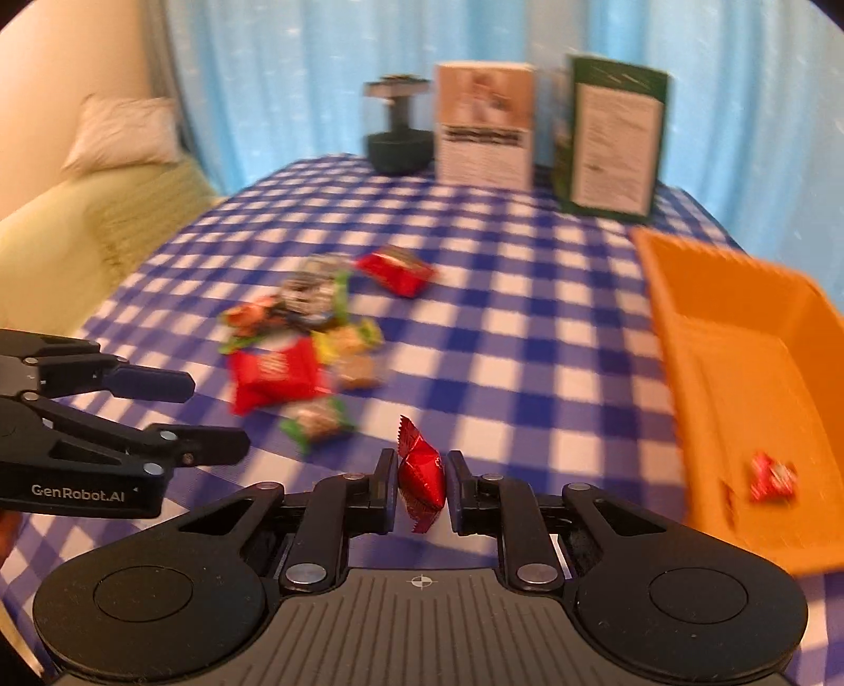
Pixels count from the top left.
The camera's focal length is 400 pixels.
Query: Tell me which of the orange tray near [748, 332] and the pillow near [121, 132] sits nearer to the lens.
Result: orange tray
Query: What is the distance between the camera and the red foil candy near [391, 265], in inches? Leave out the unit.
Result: 12.3
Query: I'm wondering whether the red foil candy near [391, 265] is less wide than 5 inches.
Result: Yes
